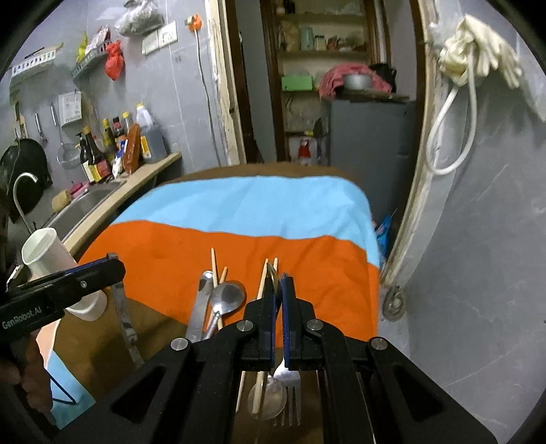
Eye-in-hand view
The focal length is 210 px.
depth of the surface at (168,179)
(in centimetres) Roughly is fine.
83 cm
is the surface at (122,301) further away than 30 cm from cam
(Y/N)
N
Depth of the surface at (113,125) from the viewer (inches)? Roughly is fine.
27 in
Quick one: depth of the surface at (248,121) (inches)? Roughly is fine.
30 in
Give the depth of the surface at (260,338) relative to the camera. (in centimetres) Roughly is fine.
7 cm
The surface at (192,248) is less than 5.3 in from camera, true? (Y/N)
N
